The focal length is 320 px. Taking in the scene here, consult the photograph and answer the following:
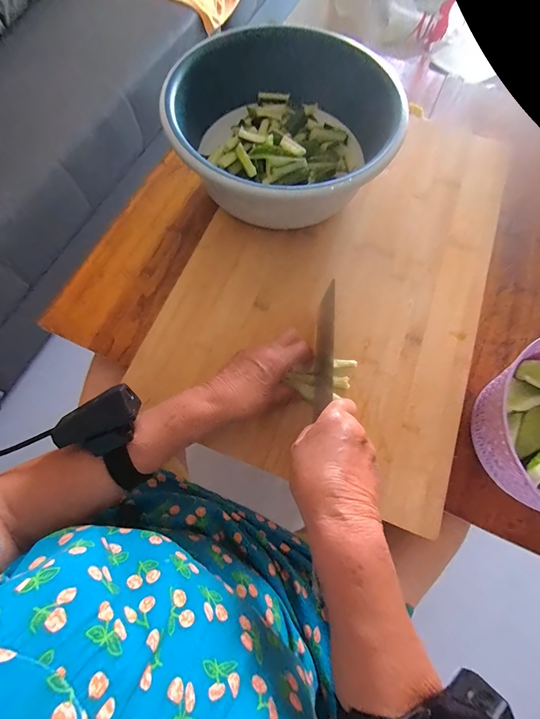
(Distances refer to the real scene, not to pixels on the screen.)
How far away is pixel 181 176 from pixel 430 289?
1.399 ft

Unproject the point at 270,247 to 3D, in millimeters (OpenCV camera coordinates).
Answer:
(0, -160, 450)

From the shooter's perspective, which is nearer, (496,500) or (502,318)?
(496,500)

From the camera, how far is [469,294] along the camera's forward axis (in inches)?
17.01

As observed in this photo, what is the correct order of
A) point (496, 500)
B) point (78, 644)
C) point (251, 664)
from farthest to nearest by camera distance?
1. point (496, 500)
2. point (251, 664)
3. point (78, 644)

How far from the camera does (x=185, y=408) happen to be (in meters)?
0.302

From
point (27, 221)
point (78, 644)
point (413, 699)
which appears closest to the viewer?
point (78, 644)

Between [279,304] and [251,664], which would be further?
[279,304]

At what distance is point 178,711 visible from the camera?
0.172 m

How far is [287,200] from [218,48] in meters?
0.259

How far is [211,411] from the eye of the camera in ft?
1.000

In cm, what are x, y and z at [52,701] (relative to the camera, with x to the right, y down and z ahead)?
(-9.9, 15.6, 14.4)

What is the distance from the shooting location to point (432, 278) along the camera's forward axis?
0.441 m

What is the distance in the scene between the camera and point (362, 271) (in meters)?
0.446

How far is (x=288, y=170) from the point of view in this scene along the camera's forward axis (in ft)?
1.402

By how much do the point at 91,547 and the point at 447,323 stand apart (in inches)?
17.77

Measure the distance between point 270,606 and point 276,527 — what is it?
3.45 inches

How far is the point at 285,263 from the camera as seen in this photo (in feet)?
1.450

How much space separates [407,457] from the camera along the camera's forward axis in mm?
366

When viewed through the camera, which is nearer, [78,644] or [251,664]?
[78,644]

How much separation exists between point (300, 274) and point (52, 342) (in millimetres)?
804

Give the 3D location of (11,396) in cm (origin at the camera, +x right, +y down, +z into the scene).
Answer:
(-71.1, 10.1, 87.3)

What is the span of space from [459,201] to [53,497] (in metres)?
0.635
